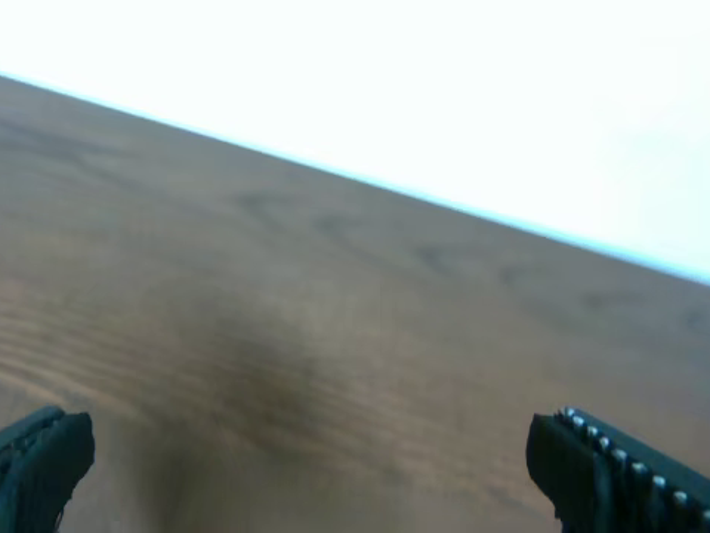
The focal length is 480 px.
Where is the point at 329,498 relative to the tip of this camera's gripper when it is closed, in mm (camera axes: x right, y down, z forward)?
(-8, 120, 224)

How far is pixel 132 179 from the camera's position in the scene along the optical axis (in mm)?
461

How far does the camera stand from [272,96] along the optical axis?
1.700 ft

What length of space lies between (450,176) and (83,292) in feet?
1.35

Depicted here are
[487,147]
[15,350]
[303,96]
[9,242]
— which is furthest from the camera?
[487,147]

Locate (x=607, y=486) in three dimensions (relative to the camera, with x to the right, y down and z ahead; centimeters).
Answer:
(3.7, 3.3, 7.4)

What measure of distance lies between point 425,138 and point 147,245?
31.9cm

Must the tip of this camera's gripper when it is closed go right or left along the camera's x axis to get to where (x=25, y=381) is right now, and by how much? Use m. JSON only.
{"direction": "left", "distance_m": 0.211}

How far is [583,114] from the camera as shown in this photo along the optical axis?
520 mm

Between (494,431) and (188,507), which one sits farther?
(494,431)

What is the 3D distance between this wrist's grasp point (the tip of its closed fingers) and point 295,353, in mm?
298

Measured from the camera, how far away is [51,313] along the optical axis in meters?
0.34

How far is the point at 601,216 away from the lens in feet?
2.00

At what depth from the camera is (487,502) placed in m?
0.35

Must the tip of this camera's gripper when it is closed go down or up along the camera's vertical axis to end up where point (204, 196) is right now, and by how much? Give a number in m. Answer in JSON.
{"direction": "up", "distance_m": 0.105}

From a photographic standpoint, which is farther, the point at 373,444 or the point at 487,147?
the point at 487,147

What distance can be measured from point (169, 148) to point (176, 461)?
0.34m

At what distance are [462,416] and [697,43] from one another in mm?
405

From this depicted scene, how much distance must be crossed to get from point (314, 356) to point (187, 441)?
121mm

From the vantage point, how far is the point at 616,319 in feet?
1.83

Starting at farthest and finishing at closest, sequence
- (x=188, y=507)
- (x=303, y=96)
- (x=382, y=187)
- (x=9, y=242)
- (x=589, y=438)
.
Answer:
(x=382, y=187), (x=303, y=96), (x=9, y=242), (x=188, y=507), (x=589, y=438)

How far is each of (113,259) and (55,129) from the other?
0.19 m

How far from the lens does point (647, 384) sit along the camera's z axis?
500 millimetres

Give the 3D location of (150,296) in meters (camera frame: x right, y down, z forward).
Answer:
(-0.167, 0.025, 0.377)

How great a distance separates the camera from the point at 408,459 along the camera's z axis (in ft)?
1.17

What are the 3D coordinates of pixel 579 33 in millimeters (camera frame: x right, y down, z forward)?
(208, -217, 465)

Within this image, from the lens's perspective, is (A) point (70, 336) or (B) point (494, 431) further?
(B) point (494, 431)
